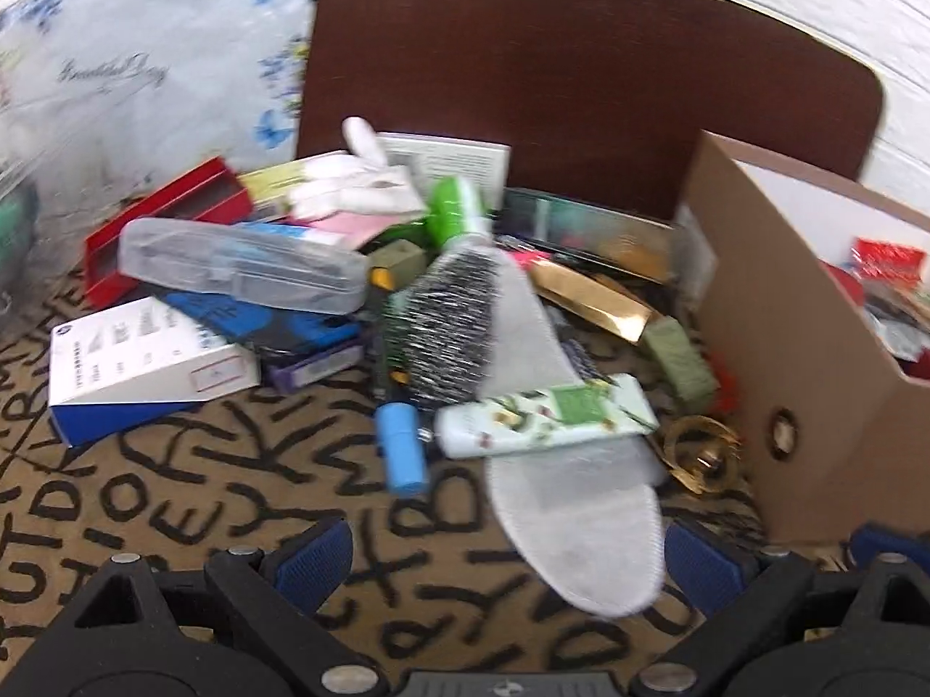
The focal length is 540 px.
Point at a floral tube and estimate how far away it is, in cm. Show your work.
Pixel: (545, 415)
Edges: (434, 435), (649, 402)
Apparent size = √((649 - 434)² + (435 - 402)²) = 218 px
Real size ≈ 10.6 cm
Distance from the camera = focal length × real size / apparent size = 540 × 10.6 / 218 = 26.3 cm
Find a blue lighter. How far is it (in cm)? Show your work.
Pixel: (403, 447)
Edges: (393, 402), (409, 496)
Apparent size = √((409 - 393)² + (496 - 402)²) = 95 px
Real size ≈ 4.4 cm
Distance from the camera = focal length × real size / apparent size = 540 × 4.4 / 95 = 25.0 cm
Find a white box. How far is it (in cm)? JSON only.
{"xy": [146, 357], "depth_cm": 22.4}
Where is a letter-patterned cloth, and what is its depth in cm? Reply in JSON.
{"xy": [153, 502], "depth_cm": 20.1}
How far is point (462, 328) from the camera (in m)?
0.248
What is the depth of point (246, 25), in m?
0.337
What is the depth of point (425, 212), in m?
0.332
